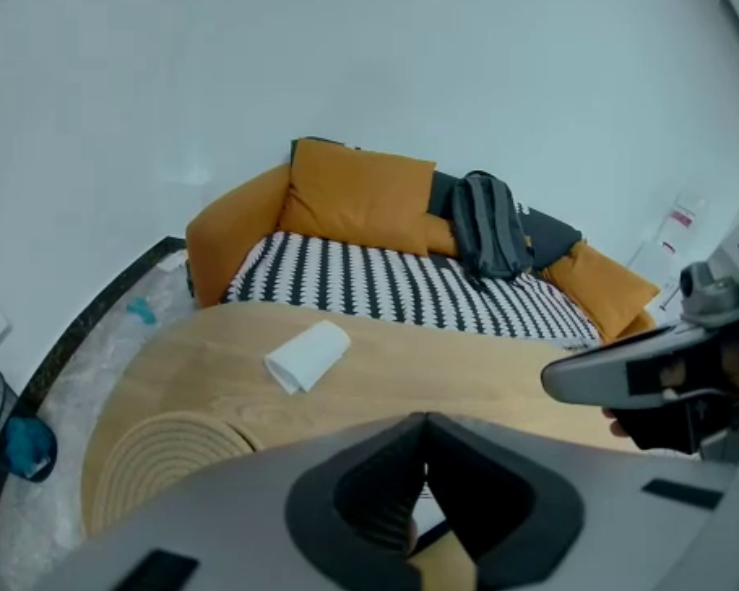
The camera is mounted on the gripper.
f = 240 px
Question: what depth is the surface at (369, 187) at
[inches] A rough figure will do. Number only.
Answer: 32

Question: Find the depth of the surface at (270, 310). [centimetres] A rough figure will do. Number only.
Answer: 45

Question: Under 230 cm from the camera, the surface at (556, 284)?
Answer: Yes

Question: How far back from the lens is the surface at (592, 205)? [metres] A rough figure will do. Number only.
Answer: 0.97

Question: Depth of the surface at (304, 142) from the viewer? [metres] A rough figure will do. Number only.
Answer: 0.85

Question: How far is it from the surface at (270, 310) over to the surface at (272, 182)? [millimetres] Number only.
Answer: 530

